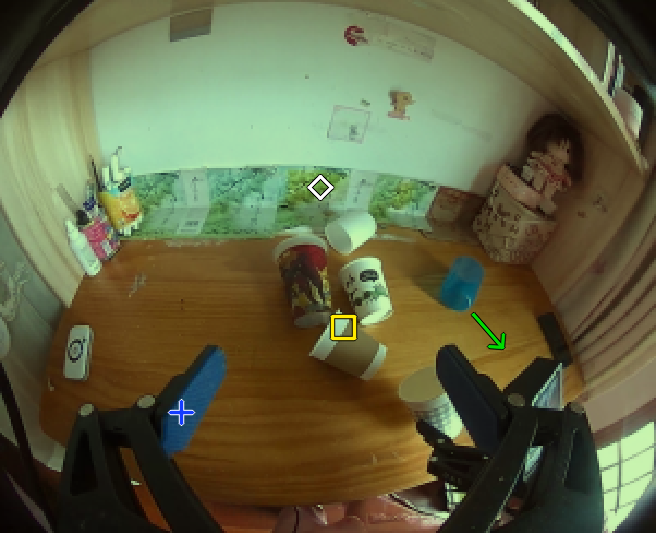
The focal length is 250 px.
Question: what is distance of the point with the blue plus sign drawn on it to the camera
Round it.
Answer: 7 cm

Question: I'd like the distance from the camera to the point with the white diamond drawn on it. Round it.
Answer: 52 cm

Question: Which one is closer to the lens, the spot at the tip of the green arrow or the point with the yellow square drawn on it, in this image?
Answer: the point with the yellow square drawn on it

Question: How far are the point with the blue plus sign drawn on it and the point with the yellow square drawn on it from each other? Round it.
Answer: 24 cm

